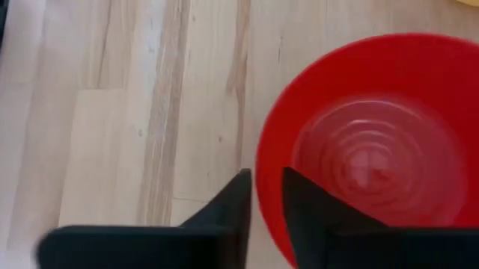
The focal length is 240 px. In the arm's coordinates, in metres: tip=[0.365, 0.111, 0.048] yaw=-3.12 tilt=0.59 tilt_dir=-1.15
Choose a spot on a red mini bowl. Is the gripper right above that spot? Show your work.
Red mini bowl: at (415, 67)
Going straight down, the gripper lands at: (276, 178)
Error right in the image ≈ 0.069 m
Error up in the image ≈ 0.050 m
Image right, in the arm's axes = (cos(yaw), sin(yaw)) = (cos(-3.12), sin(-3.12)) = (-1.000, -0.022)
Image up, in the arm's axes = (-sin(yaw), cos(yaw)) = (0.022, -1.000)
Move = error right × image right + error up × image up = 0.069 × (-1.000, -0.022) + 0.050 × (0.022, -1.000) = (-0.068, -0.052) m
Goal = tip + move = (0.365, 0.111) + (-0.068, -0.052) = (0.297, 0.059) m
Distance to move = √((-0.068)² + (-0.052)²) = 0.086 m
Lined up (within 0.02 m)? 0.086 ≥ 0.02, so no
